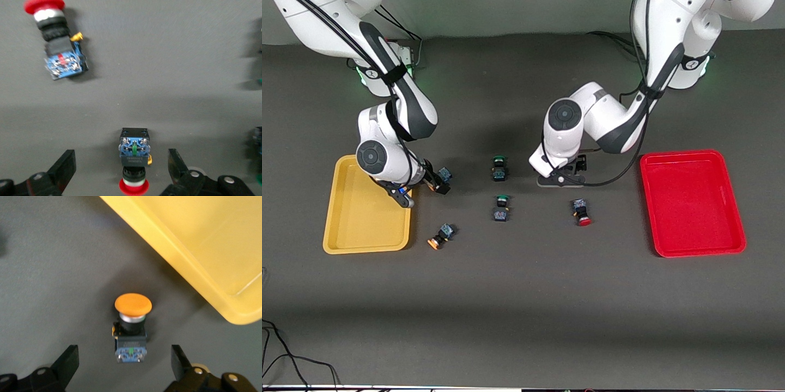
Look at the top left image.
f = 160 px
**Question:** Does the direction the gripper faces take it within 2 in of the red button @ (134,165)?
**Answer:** yes

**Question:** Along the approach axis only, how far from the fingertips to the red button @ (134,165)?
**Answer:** 2.2 cm

